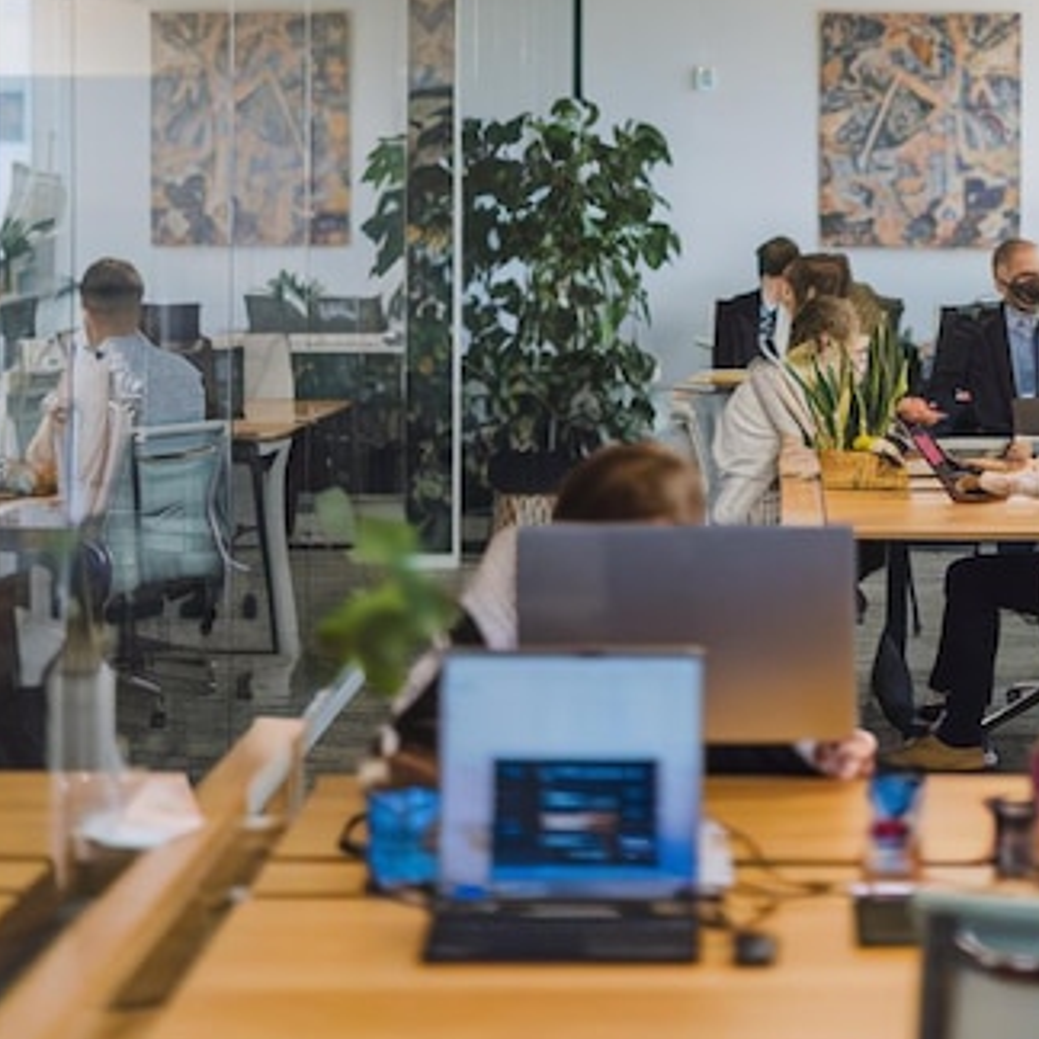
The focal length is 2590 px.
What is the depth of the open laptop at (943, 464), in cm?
718.4
